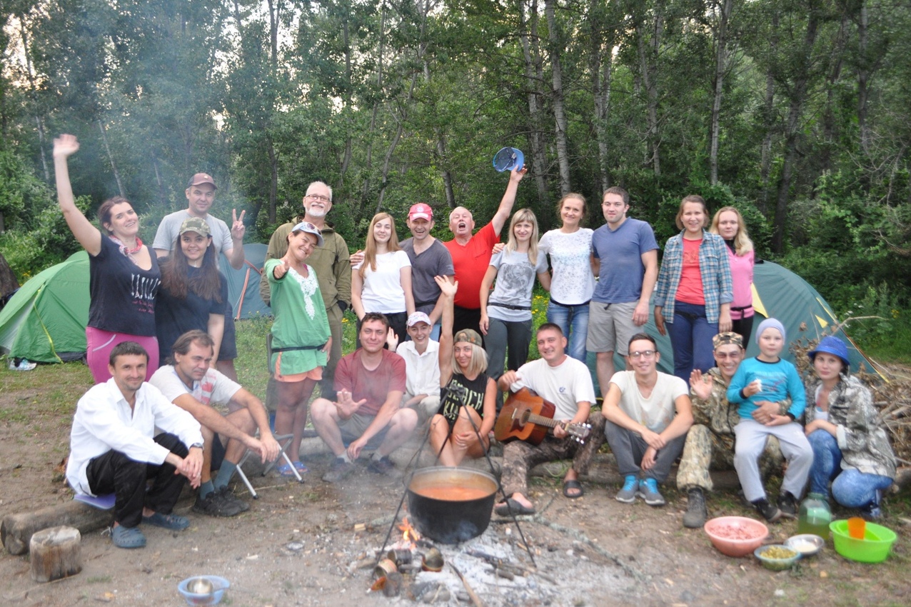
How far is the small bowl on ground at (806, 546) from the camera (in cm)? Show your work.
Opposite edges: (784, 544), (824, 544)
Actual size ≈ 22.4 cm
Size in the image = 824 - 784 = 40 px
Focal length ≈ 680 px
Distance from the camera = focal length * actual size / size in the image = 680 * 22.4 / 40 = 380.8 cm
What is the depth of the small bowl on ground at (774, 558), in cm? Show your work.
Opposite edges: (754, 555), (801, 555)
Actual size ≈ 24.9 cm
Size in the image = 801 - 754 = 47 px
Distance from the camera = focal length * actual size / size in the image = 680 * 24.9 / 47 = 360.3 cm
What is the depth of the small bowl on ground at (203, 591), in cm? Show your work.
Opposite edges: (177, 586), (229, 586)
Actual size ≈ 24.2 cm
Size in the image = 229 - 177 = 52 px
Distance from the camera = focal length * actual size / size in the image = 680 * 24.2 / 52 = 316.5 cm
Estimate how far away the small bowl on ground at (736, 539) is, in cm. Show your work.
Opposite edges: (705, 532), (769, 532)
Actual size ≈ 36.1 cm
Size in the image = 769 - 705 = 64 px
Distance from the camera = focal length * actual size / size in the image = 680 * 36.1 / 64 = 383.6 cm
